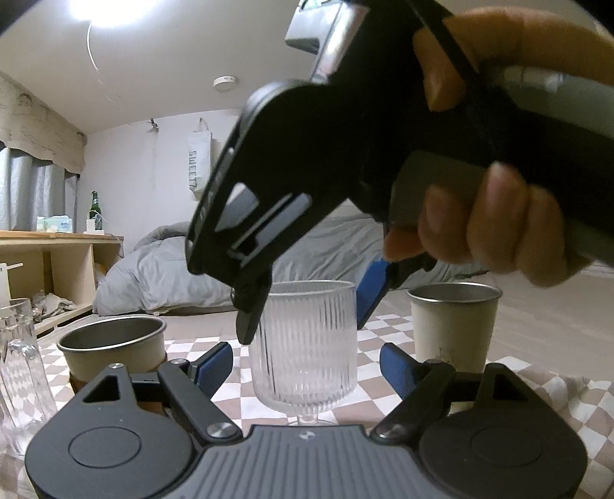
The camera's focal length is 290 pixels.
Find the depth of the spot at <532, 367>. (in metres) approximately 0.234 metres
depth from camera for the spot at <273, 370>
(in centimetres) approximately 15.1 centimetres
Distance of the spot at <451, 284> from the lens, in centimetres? approximately 24.6 centimetres
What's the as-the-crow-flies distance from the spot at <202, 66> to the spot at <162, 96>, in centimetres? approximately 29.1 centimetres
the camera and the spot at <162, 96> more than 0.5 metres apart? yes
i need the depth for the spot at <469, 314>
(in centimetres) approximately 17.5 centimetres
